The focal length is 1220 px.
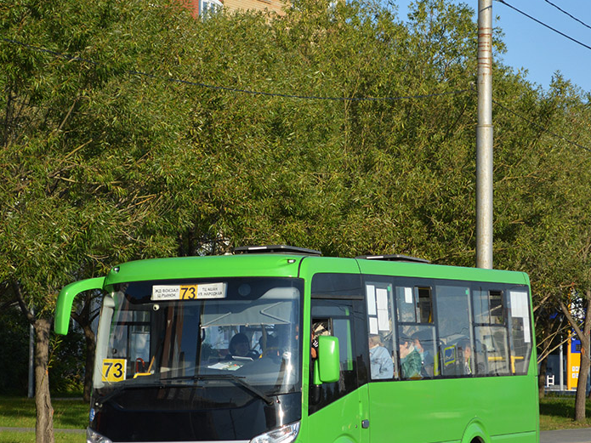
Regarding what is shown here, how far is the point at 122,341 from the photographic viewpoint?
38.7 ft

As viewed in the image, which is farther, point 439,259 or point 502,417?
point 439,259

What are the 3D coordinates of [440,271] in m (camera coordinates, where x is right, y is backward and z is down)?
(1.68, -14.06, 0.58)

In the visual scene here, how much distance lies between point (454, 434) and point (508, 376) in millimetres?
1759

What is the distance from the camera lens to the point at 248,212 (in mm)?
21925

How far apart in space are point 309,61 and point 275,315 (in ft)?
63.5

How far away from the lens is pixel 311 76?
25.6 m

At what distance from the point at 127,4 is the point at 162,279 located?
8.67 m

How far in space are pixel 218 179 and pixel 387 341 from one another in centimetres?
895

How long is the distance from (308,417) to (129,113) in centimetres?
842

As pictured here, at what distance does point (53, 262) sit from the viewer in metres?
16.6

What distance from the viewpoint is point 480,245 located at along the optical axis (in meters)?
21.2

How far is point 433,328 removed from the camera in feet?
44.6

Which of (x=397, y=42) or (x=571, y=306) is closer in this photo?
(x=397, y=42)

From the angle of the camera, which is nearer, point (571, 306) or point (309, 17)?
point (309, 17)

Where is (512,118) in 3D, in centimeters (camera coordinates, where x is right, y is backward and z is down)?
(512, -2876, -243)

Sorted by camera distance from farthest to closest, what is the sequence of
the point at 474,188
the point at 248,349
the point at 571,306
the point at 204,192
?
1. the point at 571,306
2. the point at 474,188
3. the point at 204,192
4. the point at 248,349

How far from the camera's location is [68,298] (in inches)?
465

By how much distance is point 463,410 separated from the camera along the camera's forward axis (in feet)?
45.8

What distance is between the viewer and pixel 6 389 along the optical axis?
1858 inches

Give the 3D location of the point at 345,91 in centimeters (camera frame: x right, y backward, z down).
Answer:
(119, -2885, -308)

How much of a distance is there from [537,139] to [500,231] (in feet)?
9.34

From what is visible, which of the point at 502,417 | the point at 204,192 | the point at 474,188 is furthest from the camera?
the point at 474,188
